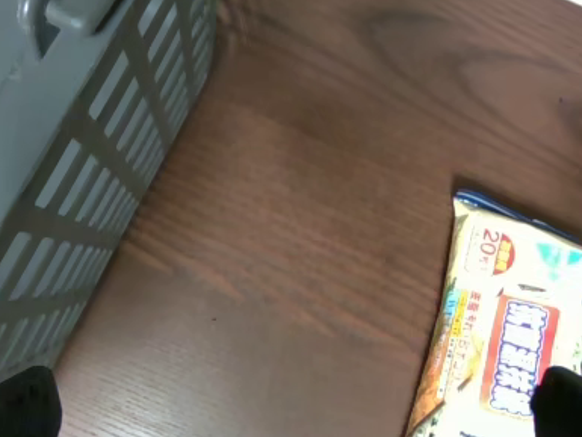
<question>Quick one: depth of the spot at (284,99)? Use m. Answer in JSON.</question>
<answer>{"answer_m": 0.403}</answer>
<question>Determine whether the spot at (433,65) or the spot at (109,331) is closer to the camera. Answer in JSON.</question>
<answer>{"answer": "spot at (109,331)"}</answer>
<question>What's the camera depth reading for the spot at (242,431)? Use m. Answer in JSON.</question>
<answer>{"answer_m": 0.362}</answer>
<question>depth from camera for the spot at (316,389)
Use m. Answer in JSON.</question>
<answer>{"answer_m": 0.371}</answer>
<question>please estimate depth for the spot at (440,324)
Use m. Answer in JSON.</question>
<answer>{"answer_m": 0.365}</answer>
